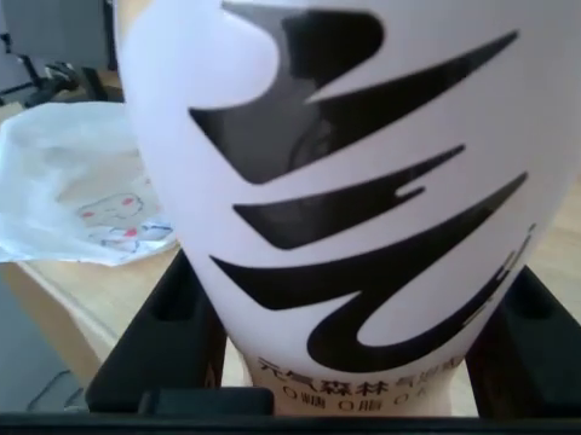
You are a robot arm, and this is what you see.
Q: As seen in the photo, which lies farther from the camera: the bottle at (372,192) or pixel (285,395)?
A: pixel (285,395)
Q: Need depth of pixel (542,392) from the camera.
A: 6.3 cm
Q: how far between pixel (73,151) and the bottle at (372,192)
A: 54.9 cm
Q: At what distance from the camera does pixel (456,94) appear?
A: 4.7 cm
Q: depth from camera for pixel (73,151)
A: 51.4 cm
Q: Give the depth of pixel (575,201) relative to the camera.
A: 35.1 cm
